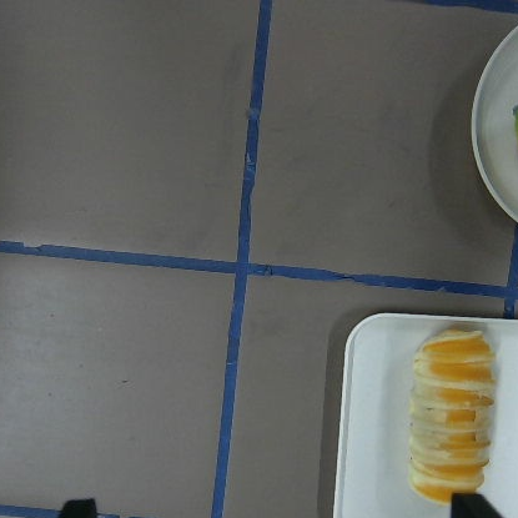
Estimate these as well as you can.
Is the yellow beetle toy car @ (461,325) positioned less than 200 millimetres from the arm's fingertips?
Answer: I can't spot any yellow beetle toy car.
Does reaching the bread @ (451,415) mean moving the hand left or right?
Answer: right
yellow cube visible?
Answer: no
